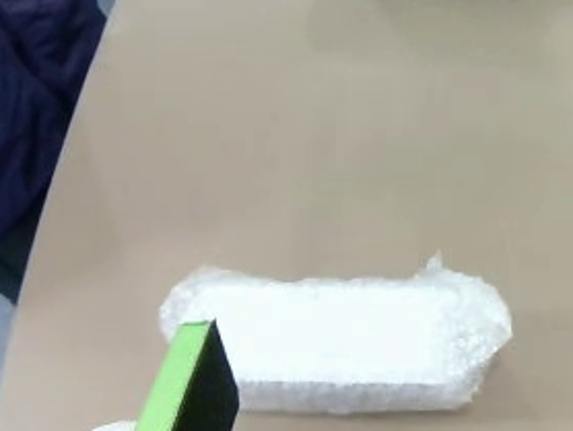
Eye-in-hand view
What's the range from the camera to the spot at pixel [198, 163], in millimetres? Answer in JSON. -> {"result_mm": 515}
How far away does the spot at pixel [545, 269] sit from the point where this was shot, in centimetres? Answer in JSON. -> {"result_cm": 42.5}
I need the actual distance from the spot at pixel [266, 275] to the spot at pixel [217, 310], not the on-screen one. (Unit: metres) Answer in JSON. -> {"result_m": 0.092}
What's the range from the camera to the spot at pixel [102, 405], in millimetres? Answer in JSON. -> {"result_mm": 464}
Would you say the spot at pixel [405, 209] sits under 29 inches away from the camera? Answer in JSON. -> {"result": true}
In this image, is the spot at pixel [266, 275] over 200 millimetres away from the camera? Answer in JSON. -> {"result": true}
